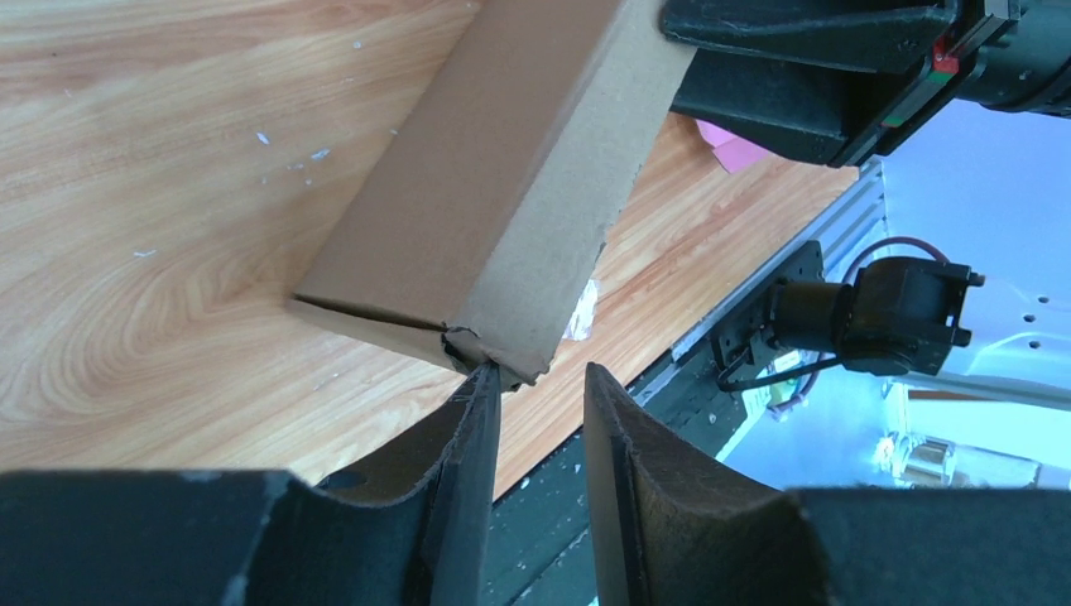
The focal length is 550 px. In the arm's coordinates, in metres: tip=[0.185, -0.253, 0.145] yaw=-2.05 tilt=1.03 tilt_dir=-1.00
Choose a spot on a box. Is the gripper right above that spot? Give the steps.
Box: pixel (447, 277)
Where the gripper would land: (533, 370)
Offset right in the image ≈ -0.015 m
Offset up in the image ≈ 0.025 m
Image right, in the arm's axes = (cos(yaw), sin(yaw)) = (cos(-2.05), sin(-2.05)) = (-0.461, -0.887)
Image up, in the arm's axes = (-sin(yaw), cos(yaw)) = (0.887, -0.461)
Move = offset right * image right + offset up * image up = -0.015 * (-0.461, -0.887) + 0.025 * (0.887, -0.461) = (0.029, 0.002) m
Goal = tip + move = (0.185, -0.253) + (0.029, 0.002) = (0.214, -0.251) m
Length of the move = sqrt(0.029^2 + 0.002^2) = 0.029 m
Lined up (within 0.02 m)? 0.029 >= 0.02, so no
